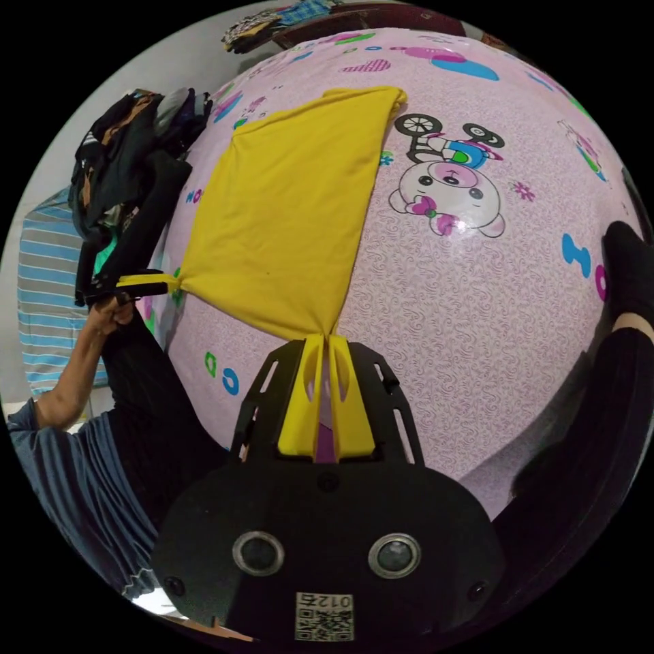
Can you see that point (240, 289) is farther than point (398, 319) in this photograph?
Yes

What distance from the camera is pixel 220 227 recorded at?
0.701ft

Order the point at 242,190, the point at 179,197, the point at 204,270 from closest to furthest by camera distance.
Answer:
the point at 242,190 < the point at 204,270 < the point at 179,197

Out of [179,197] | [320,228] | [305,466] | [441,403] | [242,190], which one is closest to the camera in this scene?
[305,466]

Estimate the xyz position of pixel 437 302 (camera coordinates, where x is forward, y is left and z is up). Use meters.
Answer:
(0.131, -0.086, 0.024)

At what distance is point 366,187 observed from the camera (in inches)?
5.59

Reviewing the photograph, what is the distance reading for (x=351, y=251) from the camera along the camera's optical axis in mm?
156

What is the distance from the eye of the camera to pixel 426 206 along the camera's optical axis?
124 millimetres

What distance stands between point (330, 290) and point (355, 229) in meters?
0.059

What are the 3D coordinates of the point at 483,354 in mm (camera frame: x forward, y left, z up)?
(117, -122, -16)

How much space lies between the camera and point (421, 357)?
14.0 cm

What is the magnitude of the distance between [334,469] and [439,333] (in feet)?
0.416

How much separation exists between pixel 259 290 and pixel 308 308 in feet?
0.205

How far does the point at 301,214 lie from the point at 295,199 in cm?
2.2

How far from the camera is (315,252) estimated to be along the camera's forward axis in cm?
16.6

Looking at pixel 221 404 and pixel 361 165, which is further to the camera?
pixel 221 404

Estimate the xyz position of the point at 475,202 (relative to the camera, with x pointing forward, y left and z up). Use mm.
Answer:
(104, -123, 107)

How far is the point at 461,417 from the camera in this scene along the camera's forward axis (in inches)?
4.98

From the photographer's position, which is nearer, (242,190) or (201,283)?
(242,190)

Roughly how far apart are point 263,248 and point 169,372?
0.356 m

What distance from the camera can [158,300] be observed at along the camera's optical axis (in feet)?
1.275

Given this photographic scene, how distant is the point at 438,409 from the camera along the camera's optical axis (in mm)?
136

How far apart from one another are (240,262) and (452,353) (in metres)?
0.232
